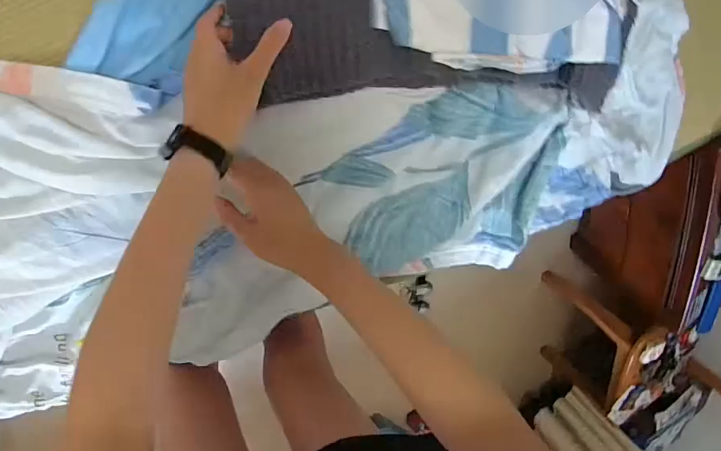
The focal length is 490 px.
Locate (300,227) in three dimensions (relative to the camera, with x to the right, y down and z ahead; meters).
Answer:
(-0.052, 0.001, 0.420)

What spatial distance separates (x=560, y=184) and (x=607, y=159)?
0.111m

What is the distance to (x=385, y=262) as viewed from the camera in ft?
1.936

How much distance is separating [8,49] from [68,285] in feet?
0.836

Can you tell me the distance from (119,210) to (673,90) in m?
0.825

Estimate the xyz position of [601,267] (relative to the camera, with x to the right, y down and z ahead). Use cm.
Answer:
(73.2, 13.0, 135.2)

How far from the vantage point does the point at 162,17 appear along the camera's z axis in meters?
0.382

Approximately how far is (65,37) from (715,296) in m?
1.365

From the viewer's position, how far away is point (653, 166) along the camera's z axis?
0.720 metres

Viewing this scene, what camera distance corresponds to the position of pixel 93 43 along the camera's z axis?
381 millimetres

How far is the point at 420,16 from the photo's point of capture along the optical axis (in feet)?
1.391

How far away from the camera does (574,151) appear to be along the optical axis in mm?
645

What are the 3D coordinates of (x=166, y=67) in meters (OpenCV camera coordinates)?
(-0.178, -0.148, 0.417)

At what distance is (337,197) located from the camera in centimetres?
55.0

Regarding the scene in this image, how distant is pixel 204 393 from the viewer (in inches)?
22.96

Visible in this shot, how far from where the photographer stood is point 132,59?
394 millimetres
